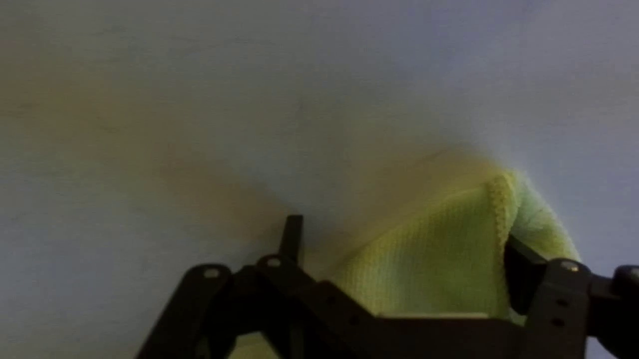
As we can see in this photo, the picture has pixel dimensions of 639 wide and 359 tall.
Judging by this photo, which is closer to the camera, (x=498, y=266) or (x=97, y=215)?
(x=498, y=266)

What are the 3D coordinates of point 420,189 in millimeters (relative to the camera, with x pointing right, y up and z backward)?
(43, -3, -160)

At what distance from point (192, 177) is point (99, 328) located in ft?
0.306

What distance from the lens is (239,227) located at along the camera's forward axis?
0.165 meters

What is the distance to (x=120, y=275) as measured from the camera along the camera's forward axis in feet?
0.564

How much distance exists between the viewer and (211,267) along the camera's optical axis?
11.2 cm

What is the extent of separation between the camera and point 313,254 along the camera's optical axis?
0.553 feet

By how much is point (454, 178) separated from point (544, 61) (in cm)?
5.7

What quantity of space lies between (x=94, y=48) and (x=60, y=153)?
0.048 m

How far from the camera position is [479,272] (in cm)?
14.9

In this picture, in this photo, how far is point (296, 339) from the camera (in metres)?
0.099

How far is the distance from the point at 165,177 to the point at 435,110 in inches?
4.66

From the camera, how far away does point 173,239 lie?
167 millimetres

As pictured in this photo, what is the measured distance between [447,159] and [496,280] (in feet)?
0.171

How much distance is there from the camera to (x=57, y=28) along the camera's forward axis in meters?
0.142

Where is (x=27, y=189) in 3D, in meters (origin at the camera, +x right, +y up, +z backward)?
(-0.129, -0.003, -0.161)

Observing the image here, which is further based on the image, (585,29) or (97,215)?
(97,215)

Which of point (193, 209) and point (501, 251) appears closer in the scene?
point (501, 251)

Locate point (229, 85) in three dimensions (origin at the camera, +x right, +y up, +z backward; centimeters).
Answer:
(-3.7, 3.9, -14.9)

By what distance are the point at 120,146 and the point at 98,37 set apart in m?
0.043

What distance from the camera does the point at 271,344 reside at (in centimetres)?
11.6
